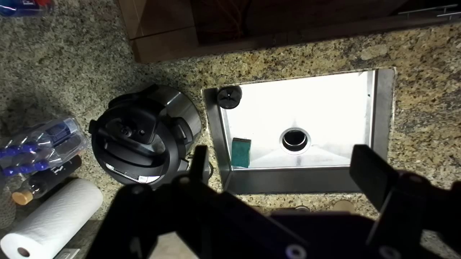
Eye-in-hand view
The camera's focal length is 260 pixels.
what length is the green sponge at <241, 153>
Maybe 4.5 inches.
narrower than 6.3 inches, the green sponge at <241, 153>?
yep
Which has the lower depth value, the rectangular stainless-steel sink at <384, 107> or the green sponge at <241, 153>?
It looks like the rectangular stainless-steel sink is nearer.
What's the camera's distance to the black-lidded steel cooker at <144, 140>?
It's 23.5 inches away.
